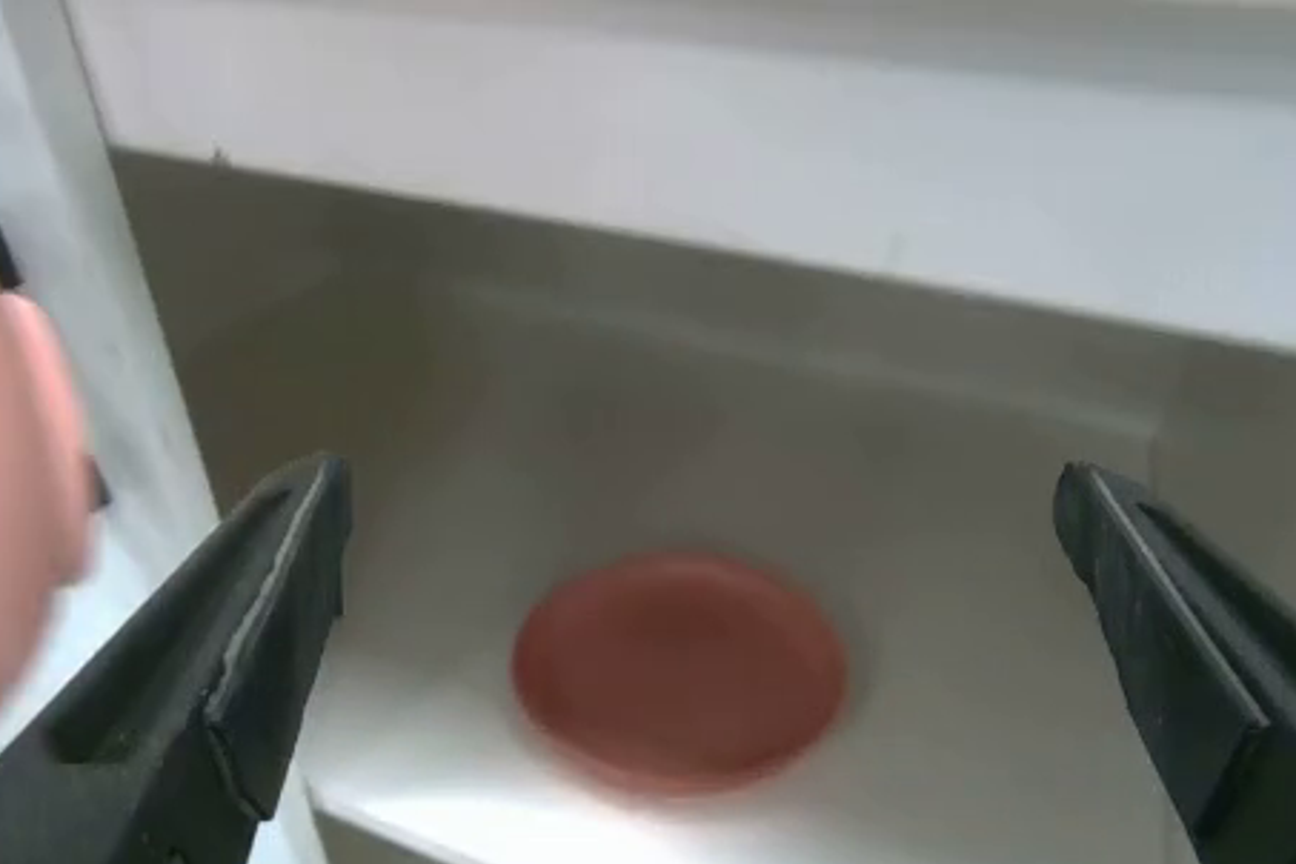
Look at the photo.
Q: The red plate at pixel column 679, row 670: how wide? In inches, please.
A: ~6.6 in
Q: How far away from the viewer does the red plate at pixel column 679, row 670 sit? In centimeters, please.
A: ~47.5 cm
